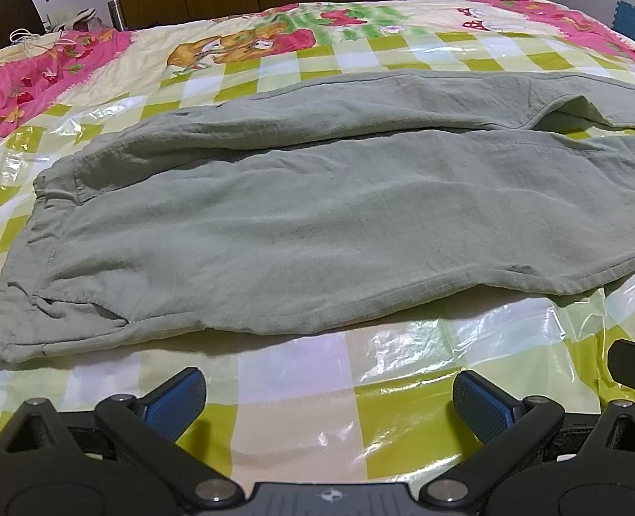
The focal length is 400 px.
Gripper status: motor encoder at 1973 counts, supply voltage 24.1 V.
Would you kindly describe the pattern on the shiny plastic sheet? It has a checked pattern of yellow-green, white and pale squares.
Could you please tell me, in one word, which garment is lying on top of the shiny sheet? Trousers
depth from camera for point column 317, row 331 196 mm
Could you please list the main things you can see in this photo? Trousers, plastic sheet, patterned bedding, gripper fingers
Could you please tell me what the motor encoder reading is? 1973 counts
